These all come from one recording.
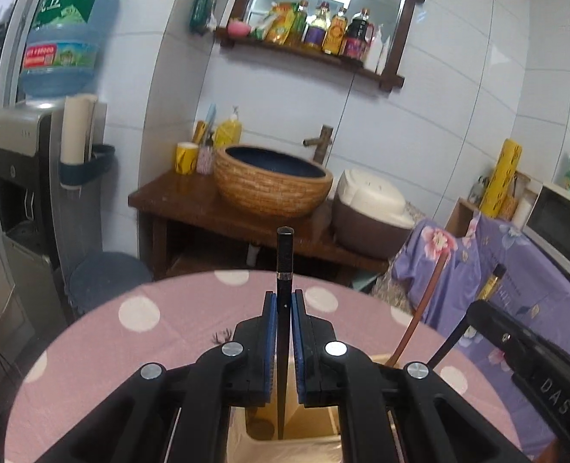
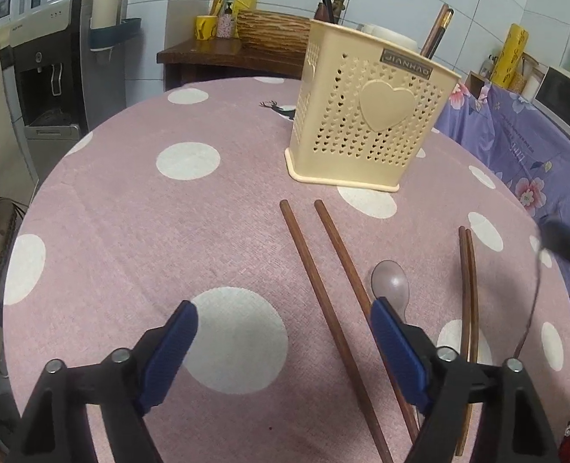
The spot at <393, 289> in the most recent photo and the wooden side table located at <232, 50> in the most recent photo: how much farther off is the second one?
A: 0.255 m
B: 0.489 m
B
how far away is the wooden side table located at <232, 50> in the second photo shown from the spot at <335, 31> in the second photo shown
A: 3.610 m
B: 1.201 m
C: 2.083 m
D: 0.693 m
D
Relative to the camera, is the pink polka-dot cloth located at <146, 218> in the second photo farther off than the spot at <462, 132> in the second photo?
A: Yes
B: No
B
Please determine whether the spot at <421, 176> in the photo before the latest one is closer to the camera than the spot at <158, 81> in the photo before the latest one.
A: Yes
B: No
B
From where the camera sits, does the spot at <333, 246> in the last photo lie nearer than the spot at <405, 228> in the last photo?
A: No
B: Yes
B
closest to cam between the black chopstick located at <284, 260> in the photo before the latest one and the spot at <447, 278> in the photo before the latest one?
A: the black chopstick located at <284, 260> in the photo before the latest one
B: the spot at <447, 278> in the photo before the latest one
A
